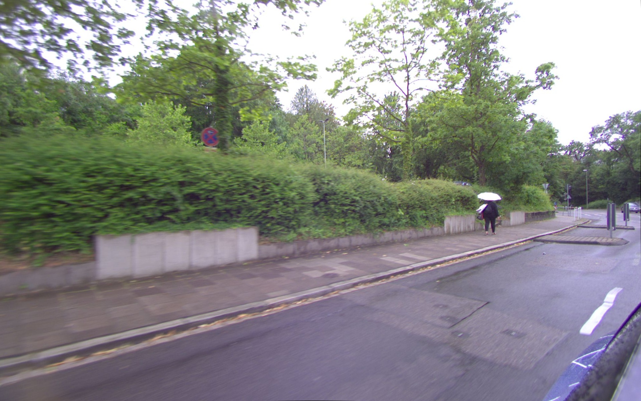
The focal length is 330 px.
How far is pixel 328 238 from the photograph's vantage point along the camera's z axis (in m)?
8.67

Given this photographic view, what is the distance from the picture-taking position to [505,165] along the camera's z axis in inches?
866

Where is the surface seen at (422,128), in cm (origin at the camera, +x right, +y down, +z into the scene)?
(1128, -699, 3522)

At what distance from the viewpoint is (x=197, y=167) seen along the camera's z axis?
21.8 feet

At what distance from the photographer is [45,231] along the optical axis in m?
5.10

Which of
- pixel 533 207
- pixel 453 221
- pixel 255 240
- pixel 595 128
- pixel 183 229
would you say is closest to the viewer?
pixel 183 229

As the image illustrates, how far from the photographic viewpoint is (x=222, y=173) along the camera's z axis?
688 centimetres

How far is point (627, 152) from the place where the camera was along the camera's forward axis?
7251cm

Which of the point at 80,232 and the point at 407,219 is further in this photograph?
the point at 407,219

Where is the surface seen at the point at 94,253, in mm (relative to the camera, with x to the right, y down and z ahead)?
(-3622, 884, 5410)

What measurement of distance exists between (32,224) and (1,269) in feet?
2.23

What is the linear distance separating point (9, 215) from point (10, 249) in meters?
0.69

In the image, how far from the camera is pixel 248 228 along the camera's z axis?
7106mm

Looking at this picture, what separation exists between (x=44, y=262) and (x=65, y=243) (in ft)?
1.36

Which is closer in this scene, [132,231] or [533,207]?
[132,231]

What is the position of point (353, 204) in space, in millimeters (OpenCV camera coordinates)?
(1092, 210, 9708)

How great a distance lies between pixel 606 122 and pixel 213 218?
9523cm

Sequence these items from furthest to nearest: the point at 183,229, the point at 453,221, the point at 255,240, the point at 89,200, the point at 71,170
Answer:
the point at 453,221 > the point at 255,240 > the point at 183,229 > the point at 89,200 > the point at 71,170

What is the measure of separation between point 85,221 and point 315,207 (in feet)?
18.7

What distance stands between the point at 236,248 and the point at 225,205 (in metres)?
0.88

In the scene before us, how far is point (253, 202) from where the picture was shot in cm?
755

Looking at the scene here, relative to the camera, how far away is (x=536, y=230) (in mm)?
15306

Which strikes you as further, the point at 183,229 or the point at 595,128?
the point at 595,128
